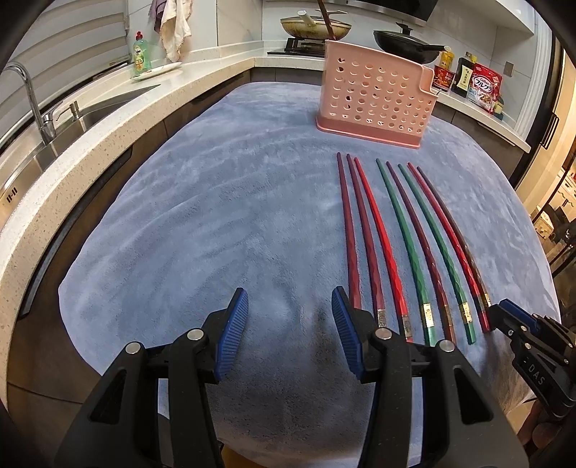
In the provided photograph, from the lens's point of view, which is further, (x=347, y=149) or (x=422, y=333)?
(x=347, y=149)

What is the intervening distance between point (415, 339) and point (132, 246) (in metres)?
0.252

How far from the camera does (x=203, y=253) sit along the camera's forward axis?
171mm

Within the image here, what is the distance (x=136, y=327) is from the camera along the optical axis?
0.127 meters

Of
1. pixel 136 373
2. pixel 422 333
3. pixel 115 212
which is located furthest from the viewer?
pixel 115 212

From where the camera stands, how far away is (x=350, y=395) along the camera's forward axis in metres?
0.112

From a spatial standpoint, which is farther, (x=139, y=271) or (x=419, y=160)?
(x=419, y=160)

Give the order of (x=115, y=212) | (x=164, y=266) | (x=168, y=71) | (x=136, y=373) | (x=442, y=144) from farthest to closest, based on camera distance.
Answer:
(x=168, y=71) → (x=442, y=144) → (x=115, y=212) → (x=164, y=266) → (x=136, y=373)

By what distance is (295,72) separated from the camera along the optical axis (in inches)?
24.96

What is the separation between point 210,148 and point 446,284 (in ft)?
1.034

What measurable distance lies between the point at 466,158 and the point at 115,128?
2.058ft

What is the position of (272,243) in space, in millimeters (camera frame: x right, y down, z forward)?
(-13, 8, 180)

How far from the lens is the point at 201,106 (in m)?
0.426

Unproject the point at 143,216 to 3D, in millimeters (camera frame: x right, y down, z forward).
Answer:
(-148, -17, 189)

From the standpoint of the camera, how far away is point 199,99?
406 millimetres

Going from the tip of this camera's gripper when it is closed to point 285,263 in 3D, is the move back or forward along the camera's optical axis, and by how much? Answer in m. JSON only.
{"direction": "forward", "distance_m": 0.039}

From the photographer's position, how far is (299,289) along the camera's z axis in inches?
6.20

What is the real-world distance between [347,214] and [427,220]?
0.098 meters

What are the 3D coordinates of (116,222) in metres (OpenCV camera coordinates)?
(-0.182, -0.012, 0.181)

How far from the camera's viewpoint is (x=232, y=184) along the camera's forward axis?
0.726 feet

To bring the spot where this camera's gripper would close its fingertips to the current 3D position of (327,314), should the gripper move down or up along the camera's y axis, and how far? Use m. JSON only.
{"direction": "down", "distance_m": 0.022}

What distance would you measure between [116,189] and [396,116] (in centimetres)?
43.3

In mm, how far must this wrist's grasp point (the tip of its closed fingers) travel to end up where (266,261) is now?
45

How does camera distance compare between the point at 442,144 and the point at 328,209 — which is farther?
the point at 442,144

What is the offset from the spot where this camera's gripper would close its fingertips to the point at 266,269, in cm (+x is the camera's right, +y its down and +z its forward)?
(-1.6, -0.8, 3.5)

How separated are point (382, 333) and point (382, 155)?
0.898 ft

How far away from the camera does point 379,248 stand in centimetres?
18.4
